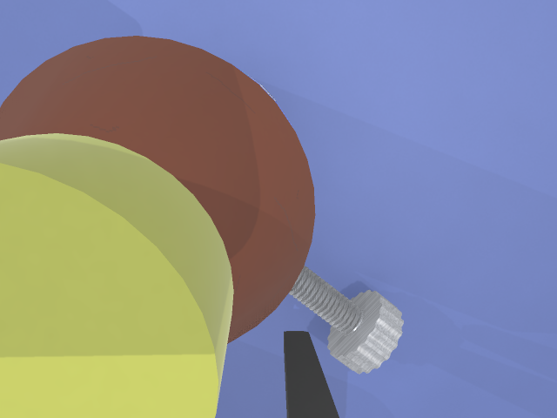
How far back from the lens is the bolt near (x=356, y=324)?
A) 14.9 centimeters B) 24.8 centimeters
A
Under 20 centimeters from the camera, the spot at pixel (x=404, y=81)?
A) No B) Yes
B
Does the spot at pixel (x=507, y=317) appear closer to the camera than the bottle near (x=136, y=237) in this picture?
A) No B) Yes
A
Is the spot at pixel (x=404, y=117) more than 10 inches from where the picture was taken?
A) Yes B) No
B
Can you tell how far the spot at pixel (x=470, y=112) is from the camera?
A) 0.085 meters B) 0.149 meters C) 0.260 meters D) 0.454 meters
B
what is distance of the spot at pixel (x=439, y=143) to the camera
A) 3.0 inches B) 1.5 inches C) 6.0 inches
C
